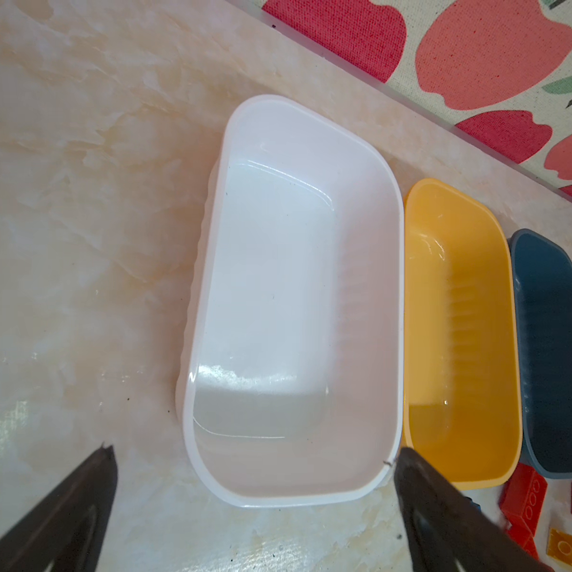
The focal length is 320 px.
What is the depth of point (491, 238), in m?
0.342
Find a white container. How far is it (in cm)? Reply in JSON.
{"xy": [288, 388], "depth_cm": 26.6}
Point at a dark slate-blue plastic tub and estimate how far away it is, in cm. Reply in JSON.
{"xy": [555, 372], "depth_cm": 40.8}
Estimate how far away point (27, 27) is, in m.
0.218
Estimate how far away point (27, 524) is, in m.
0.065
